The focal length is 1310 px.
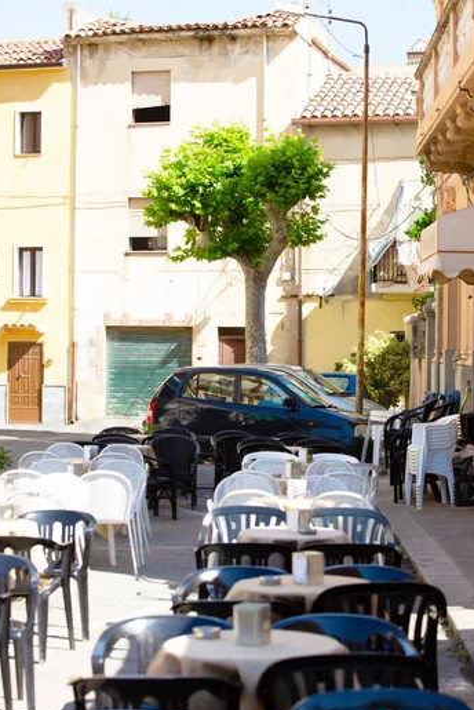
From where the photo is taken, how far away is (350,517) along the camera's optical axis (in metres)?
9.83

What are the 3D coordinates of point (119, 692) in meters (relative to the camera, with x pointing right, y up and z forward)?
(-0.41, -1.17, 4.55)

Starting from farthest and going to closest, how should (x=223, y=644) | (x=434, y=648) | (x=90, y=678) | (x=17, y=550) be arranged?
(x=17, y=550) → (x=434, y=648) → (x=223, y=644) → (x=90, y=678)

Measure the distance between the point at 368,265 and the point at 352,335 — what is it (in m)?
2.01

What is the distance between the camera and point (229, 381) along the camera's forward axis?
69.9ft

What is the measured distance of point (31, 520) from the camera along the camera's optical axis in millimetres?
9868

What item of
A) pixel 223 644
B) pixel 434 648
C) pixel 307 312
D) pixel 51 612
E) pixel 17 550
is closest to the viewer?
pixel 223 644

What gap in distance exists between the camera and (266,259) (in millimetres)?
29548

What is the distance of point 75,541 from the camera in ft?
32.5

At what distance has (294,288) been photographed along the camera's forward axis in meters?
36.8

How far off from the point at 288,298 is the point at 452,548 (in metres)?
24.3

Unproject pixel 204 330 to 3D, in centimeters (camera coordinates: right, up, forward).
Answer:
(-93, 71, 3745)

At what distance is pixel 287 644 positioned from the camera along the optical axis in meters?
5.57

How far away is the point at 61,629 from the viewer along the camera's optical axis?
986 centimetres

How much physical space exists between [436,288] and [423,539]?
48.1 feet

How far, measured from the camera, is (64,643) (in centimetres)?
938

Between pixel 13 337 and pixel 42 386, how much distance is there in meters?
1.78

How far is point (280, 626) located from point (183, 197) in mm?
23928

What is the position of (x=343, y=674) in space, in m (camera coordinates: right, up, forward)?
(0.39, -1.18, 4.82)

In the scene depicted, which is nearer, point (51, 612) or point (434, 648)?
point (434, 648)

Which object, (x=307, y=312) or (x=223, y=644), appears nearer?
(x=223, y=644)

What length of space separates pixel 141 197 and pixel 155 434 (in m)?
21.0

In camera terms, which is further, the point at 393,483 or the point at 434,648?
the point at 393,483
